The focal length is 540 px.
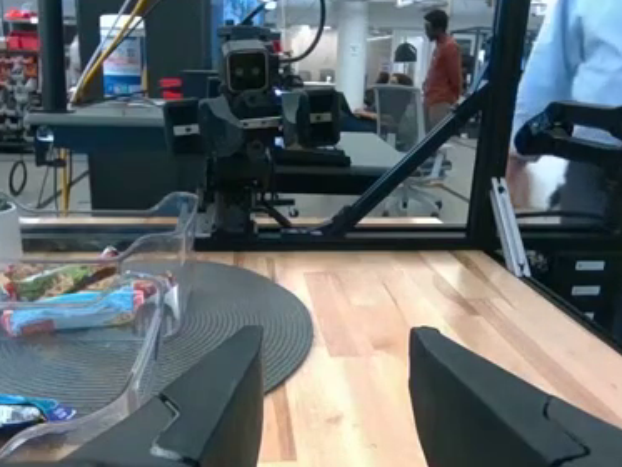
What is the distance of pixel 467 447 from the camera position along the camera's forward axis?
0.078 metres

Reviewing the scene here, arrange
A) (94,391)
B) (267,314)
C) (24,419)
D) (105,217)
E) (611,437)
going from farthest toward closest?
(105,217) → (267,314) → (94,391) → (24,419) → (611,437)

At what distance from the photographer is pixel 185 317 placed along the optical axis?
1.617 feet

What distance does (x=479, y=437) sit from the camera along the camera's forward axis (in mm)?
74

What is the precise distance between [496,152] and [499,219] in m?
0.091

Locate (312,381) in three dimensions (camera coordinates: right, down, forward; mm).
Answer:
(1, 113, 410)

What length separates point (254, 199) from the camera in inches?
28.27

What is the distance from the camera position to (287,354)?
1.467 ft

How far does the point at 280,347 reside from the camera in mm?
456

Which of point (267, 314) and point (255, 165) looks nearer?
point (267, 314)

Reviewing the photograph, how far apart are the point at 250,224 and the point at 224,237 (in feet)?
0.141

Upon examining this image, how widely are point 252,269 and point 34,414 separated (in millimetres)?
312

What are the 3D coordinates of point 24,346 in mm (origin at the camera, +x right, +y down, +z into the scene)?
(-227, 89, 412)

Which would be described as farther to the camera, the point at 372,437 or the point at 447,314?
the point at 447,314

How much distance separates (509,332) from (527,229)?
0.872 ft

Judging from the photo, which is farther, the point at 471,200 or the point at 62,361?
the point at 471,200

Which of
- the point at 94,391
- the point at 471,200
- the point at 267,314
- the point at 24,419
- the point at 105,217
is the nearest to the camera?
the point at 24,419

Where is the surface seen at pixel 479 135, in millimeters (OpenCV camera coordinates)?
(218, -126, 717)

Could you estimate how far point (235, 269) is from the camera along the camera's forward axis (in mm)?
603

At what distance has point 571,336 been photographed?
0.499 m

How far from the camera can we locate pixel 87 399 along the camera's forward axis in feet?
1.168

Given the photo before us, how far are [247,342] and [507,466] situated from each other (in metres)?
0.047

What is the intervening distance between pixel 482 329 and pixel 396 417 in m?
0.158
